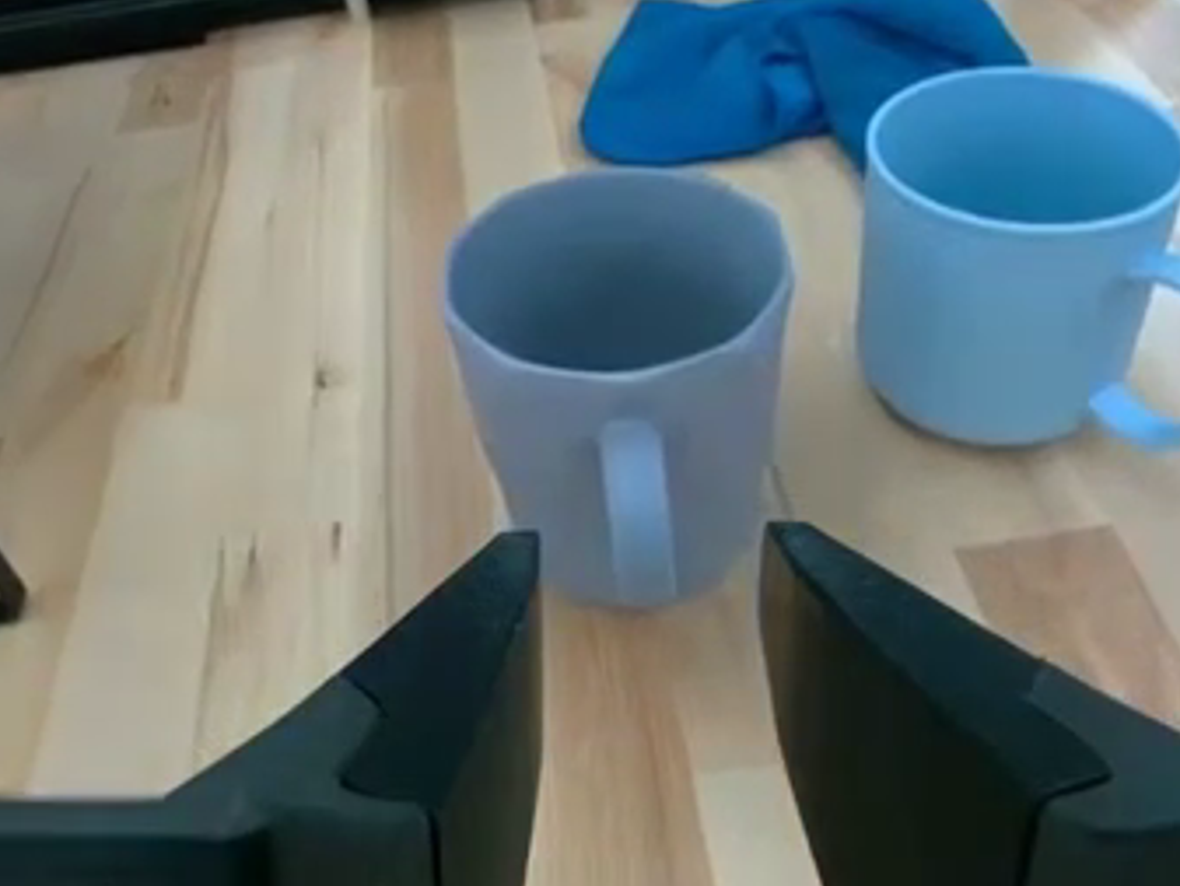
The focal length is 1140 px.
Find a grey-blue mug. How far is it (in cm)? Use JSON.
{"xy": [618, 278], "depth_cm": 32.8}
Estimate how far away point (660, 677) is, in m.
0.308
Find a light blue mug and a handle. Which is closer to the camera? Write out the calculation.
Light blue mug: at (1031, 162), depth ≈ 35.4 cm
Handle: at (635, 467), depth ≈ 25.2 cm
Depths: 25.2 < 35.4
Closer: handle
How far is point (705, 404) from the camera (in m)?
0.262
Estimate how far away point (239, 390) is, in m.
0.416
